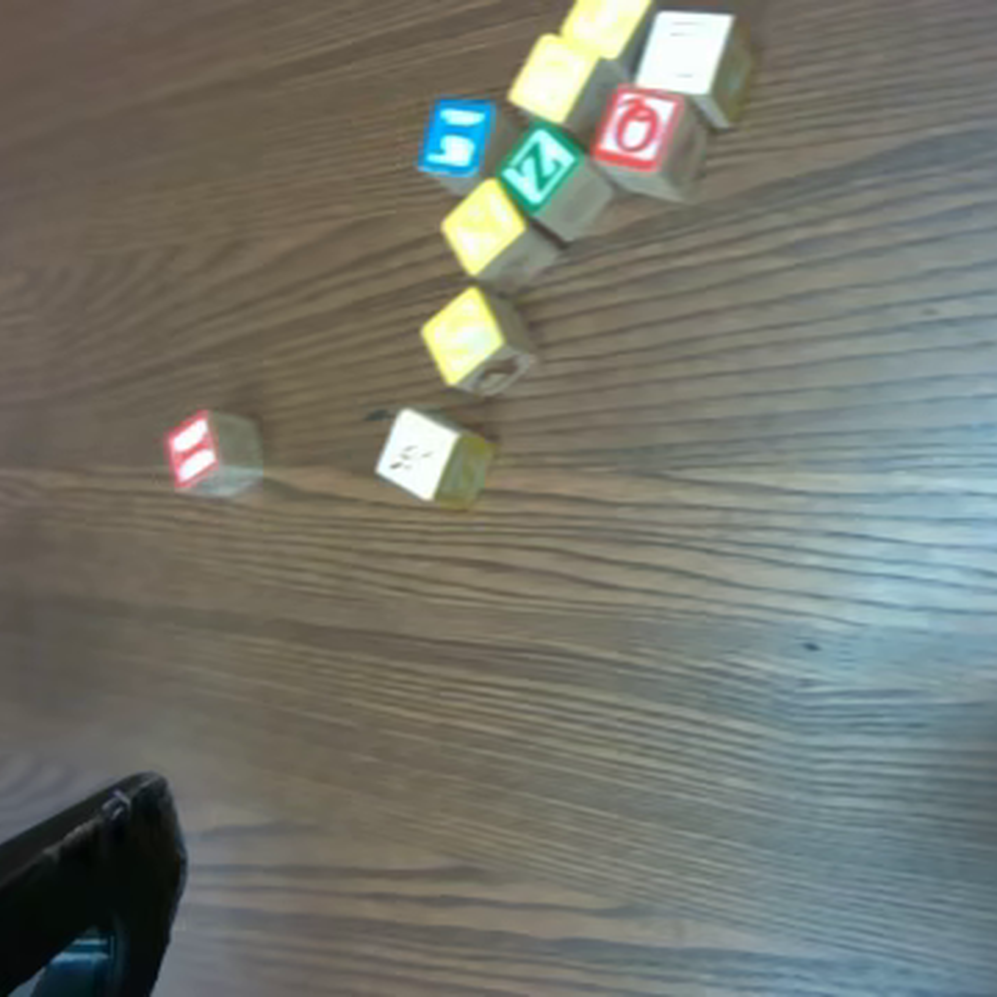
Question: Is the green-faced cube at <558, 189> too wide to fit between gripper fingers that open to 0.03 metres? True or false?
Answer: True.

Question: Compared to the green-faced cube at <558, 189>, is the yellow-faced cube at <480, 344> down or up on screen?
Answer: down

Question: Is the yellow-faced cube at <480, 344> narrow enough relative to a 0.02 metres gripper opening? True or false?
Answer: False.

